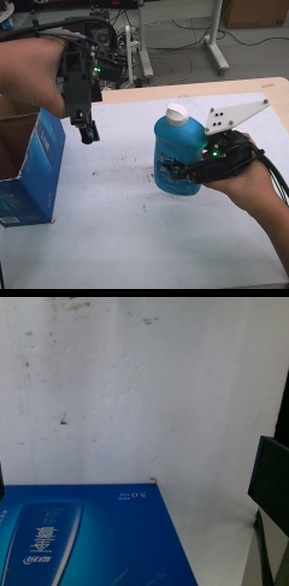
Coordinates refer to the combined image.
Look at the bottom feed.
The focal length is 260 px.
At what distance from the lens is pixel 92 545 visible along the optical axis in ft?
0.734

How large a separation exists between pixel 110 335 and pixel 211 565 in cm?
34.7

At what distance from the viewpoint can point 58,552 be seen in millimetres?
211

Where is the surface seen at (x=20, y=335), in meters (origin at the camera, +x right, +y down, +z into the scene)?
(-0.132, -0.112, 0.259)

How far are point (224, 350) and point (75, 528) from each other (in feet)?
0.803

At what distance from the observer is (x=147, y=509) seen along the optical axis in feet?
0.923

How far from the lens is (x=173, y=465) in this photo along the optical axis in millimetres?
336

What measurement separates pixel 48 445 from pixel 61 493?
0.060 metres

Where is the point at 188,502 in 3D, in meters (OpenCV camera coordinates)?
(0.056, 0.080, 0.358)

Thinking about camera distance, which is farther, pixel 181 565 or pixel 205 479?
pixel 205 479

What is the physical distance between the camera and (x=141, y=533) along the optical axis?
0.804ft

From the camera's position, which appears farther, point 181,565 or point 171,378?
point 171,378

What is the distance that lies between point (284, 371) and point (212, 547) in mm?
248

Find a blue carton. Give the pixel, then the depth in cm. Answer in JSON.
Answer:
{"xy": [88, 537], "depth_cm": 23.3}

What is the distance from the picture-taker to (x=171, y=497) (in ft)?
1.151

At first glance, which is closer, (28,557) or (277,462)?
(277,462)

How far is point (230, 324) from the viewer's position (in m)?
0.294

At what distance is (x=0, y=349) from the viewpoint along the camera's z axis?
25.9 centimetres
